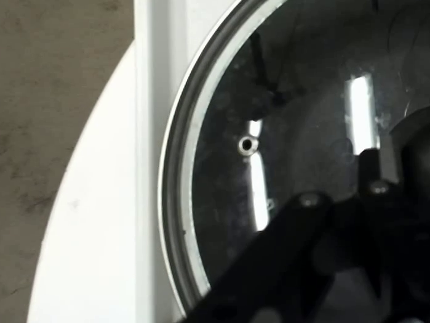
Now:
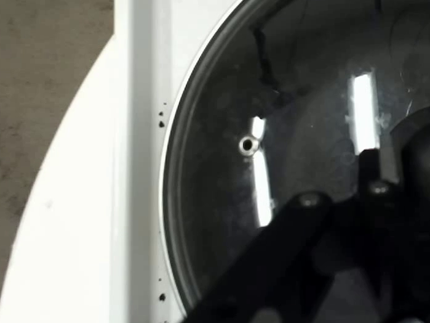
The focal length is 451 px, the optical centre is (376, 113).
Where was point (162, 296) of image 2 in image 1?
hidden
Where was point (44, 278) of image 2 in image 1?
[72, 272]
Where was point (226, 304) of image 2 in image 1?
on the gripper
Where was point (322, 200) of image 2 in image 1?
on the gripper
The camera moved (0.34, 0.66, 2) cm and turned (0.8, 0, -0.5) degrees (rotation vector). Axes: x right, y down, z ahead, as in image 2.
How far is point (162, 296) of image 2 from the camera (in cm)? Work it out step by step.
In image 1: hidden, so can't triangulate
Depth ~ 31.4 cm
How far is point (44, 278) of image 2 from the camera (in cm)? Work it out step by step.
In image 1: (72, 272)
Lens distortion: small
With the camera's turn undone = (72, 272) rotated by (-0.8, 0, 0.5) degrees = (69, 276)
Shift in x = 69 - 44 = 25 px
Pixels from centre = 69 - 376 = -307 px
Depth = (focal length * move right - pixels from centre * move ahead) / shift = (451 * 0.34 - (-307) * 2) / 25 = (153.34 - (-614)) / 25 = 767.34 / 25 = 30.7 cm
